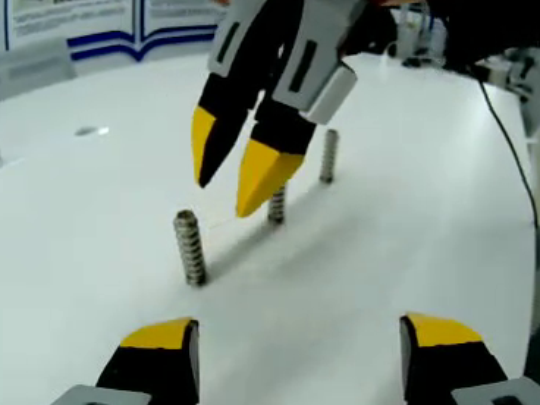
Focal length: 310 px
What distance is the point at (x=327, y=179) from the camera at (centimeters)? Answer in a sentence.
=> I'd estimate 33.1 centimetres.
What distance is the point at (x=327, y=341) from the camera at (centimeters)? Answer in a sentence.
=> I'd estimate 17.6 centimetres.
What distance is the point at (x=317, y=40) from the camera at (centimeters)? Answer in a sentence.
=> I'd estimate 12.4 centimetres.
